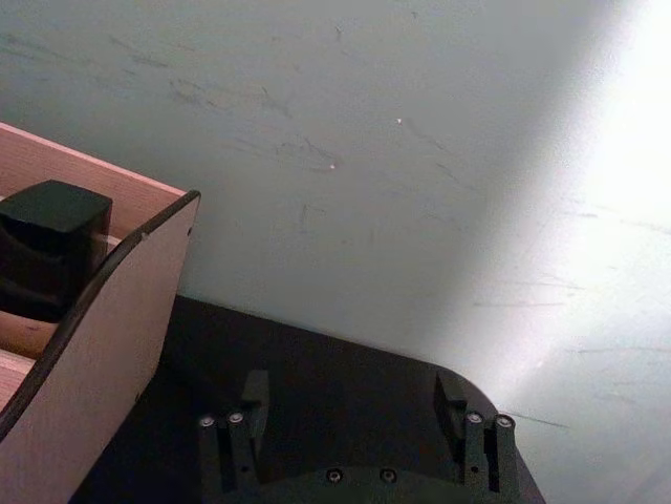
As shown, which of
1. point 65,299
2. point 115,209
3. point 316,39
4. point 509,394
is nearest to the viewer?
point 65,299

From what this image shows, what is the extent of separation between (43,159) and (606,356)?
524mm

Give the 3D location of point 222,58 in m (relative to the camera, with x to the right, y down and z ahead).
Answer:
(-0.078, -0.138, 0.293)

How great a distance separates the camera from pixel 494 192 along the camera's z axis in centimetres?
34.6

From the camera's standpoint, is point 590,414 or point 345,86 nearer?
point 345,86

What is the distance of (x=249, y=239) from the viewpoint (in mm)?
357

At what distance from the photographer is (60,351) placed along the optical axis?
134 mm

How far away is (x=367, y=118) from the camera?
315mm

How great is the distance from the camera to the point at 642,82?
309mm

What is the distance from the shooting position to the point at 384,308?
39.5cm

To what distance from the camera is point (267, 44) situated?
11.40 inches

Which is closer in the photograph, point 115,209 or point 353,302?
point 115,209

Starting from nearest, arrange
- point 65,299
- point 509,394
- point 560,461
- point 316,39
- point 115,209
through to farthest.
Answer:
point 65,299 → point 115,209 → point 316,39 → point 509,394 → point 560,461

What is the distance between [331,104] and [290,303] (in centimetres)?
18.2

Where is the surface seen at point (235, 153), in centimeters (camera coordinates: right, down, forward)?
(-7.6, -7.7, 32.3)

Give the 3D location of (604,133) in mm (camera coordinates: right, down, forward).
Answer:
(217, -94, 326)

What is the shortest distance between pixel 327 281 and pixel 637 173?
0.279 m

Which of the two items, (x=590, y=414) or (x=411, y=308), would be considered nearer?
(x=411, y=308)

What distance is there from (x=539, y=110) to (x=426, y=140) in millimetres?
89

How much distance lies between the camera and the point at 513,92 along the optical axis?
31.0 cm

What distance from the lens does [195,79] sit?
29.8cm

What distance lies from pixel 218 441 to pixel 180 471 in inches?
5.21

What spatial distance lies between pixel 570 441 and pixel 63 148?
23.31 inches
